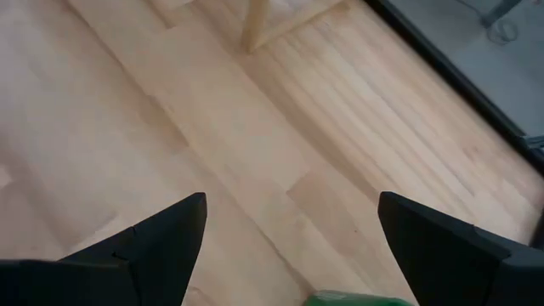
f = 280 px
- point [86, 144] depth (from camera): 265 mm
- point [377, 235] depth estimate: 312 mm
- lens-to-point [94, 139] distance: 269 mm
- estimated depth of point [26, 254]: 222 mm
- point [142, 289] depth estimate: 63 mm
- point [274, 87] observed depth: 350 mm
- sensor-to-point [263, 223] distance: 283 mm
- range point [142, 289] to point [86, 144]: 254 mm
